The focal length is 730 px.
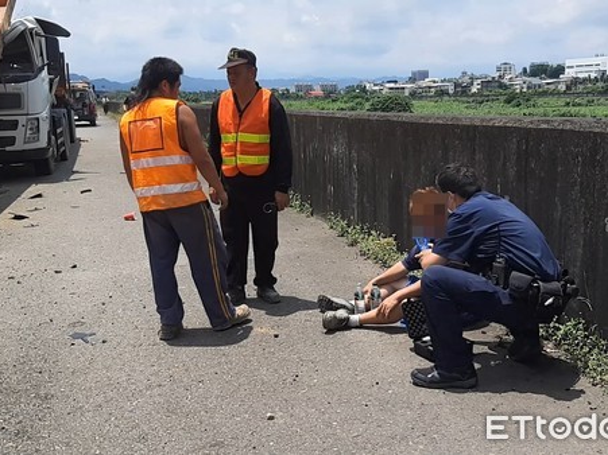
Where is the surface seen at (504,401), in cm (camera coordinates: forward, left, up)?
(404, -112, -97)

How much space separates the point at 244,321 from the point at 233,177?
1.17 metres

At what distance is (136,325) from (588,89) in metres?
65.4

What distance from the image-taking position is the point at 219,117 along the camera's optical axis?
19.4ft

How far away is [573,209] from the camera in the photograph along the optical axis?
4.58 meters

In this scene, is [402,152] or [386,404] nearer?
[386,404]

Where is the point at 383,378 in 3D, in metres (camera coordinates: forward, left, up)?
(4.42, -0.48, -0.92)

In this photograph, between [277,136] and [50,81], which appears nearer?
[277,136]

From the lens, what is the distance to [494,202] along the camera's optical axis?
4220mm

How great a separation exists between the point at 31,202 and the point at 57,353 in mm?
7606

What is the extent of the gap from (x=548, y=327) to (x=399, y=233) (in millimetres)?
2709

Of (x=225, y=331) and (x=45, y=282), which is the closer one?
(x=225, y=331)

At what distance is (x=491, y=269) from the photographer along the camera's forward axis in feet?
13.8

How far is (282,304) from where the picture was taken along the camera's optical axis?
605cm

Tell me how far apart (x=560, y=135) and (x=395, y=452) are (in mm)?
2387

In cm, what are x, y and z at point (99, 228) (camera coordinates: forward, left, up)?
(966, 268, -1)

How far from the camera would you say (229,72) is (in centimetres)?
561

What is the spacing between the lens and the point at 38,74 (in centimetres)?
1455

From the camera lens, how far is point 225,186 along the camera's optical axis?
6024 millimetres

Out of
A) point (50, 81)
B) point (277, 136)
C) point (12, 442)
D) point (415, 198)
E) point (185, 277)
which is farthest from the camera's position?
point (50, 81)

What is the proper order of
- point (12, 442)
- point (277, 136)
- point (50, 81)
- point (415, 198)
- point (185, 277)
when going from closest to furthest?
point (12, 442)
point (415, 198)
point (277, 136)
point (185, 277)
point (50, 81)

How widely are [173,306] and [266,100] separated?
1772 mm

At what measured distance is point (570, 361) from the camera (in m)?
4.48
